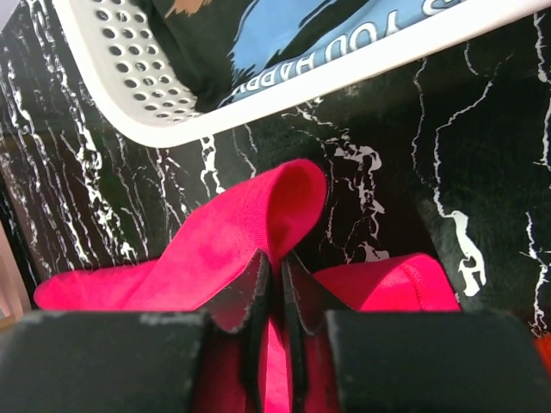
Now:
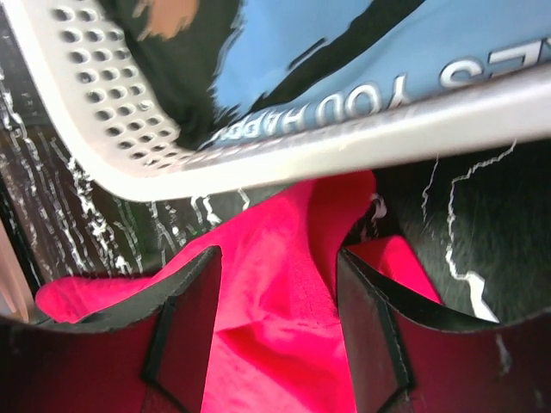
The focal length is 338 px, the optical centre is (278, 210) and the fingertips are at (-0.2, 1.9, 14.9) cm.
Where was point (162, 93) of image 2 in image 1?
[181, 67]
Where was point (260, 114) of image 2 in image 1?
[275, 66]
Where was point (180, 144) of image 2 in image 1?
[198, 108]
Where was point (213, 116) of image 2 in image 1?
[232, 79]
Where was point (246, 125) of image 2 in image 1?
[263, 76]
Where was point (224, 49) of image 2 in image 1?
[244, 15]
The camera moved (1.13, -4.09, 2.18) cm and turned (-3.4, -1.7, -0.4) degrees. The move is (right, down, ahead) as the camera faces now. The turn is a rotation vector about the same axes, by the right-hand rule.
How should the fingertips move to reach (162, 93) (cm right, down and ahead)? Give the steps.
In image 1: (181, 67)
Lens distortion: small
Corrected for the turn = (181, 67) rotated by (3.4, 1.7, 0.4) degrees = (190, 43)
Parallax in y = 43 - 93 = -50 px
Pixels from centre = 43 - 210 = -167 px
Depth = (focal length * move down - pixels from centre * move ahead) / parallax = (338 * (-4.09) - (-167) * 2.18) / (-50) = (-1382.42 - (-364.06)) / (-50) = -1018.36 / (-50) = 20.4 cm
Right of the camera = (x - centre x) * depth / focal length = (162 - 278) * 20.4 / 338 = -7.0 cm
Down from the camera = (y - centre y) * depth / focal length = (93 - 210) * 20.4 / 338 = -7.1 cm
From the fingertips = (right, down, depth) - fingertips = (-7.0, -7.1, 20.4) - (-0.2, 1.9, 14.9) = (-6.8, -9.0, 5.5) cm
Between the fingers? no
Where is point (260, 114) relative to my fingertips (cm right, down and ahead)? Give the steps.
In image 1: (275, 66)
Lens distortion: small
Corrected for the turn = (275, 66) rotated by (3.4, 1.7, 0.4) degrees = (286, 42)
Parallax in y = 42 - 114 = -72 px
Pixels from centre = 42 - 210 = -168 px
Depth = (focal length * move down - pixels from centre * move ahead) / parallax = (338 * (-4.09) - (-168) * 2.18) / (-72) = (-1382.42 - (-366.24)) / (-72) = -1016.18 / (-72) = 14.1 cm
Right of the camera = (x - centre x) * depth / focal length = (260 - 278) * 14.1 / 338 = -0.8 cm
Down from the camera = (y - centre y) * depth / focal length = (114 - 210) * 14.1 / 338 = -4.0 cm
From the fingertips = (right, down, depth) - fingertips = (-0.8, -4.0, 14.1) - (-0.2, 1.9, 14.9) = (-0.6, -5.9, -0.8) cm
Between the fingers? no
